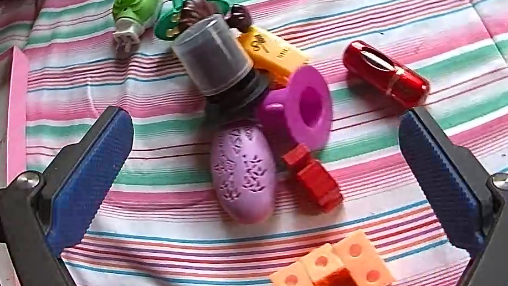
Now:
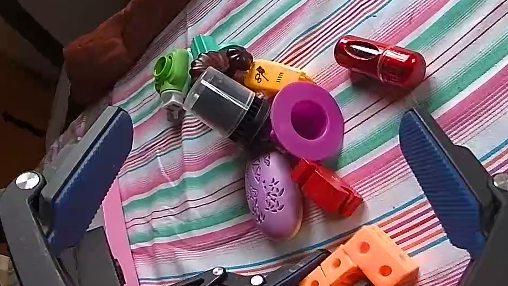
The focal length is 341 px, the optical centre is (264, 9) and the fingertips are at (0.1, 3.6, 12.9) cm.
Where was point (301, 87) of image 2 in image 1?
[311, 73]
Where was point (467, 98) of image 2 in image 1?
[456, 135]
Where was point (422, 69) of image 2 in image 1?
[425, 97]
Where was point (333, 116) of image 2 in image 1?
[327, 110]
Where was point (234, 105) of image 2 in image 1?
[231, 66]
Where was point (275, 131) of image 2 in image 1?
[285, 109]
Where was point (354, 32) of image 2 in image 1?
[359, 40]
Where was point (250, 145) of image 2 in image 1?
[229, 112]
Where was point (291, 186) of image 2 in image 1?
[272, 168]
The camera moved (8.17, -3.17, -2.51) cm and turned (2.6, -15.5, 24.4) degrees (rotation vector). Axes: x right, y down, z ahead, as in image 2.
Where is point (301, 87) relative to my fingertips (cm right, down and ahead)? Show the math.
Same point in image 1: (311, 73)
Lens distortion: small
Corrected for the turn = (311, 73) rotated by (-2.6, 15.5, -24.4) degrees = (438, 47)
Disparity in x = 438 - 301 = 137 px
Pixels from centre = 438 - 264 = 174 px
Depth = (focal length * move right - pixels from centre * move ahead) / disparity = (341 * 8.17 - 174 * (-2.51)) / 137 = (2785.97 - (-436.74)) / 137 = 3222.71 / 137 = 23.5 cm
Right of the camera = (x - centre x) * depth / focal length = (301 - 264) * 23.5 / 341 = 2.5 cm
Down from the camera = (y - centre y) * depth / focal length = (87 - 9) * 23.5 / 341 = 5.4 cm
Offset = (right, down, depth) - fingertips = (2.5, 5.4, 23.5) - (0.1, 3.6, 12.9) = (2.4, 1.8, 10.6) cm
Would the fingertips close on that exact spot? no
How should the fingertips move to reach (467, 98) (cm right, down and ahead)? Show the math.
Same point in image 1: (456, 135)
Lens distortion: too large to triangulate
Depth by eye ≈ 17.3 cm
Right of the camera ≈ 12.1 cm
Down from the camera ≈ 5.4 cm
Offset = (right, down, depth) - fingertips = (12.1, 5.4, 17.3) - (0.1, 3.6, 12.9) = (12.0, 1.8, 4.4) cm
Would the fingertips close on that exact spot? no
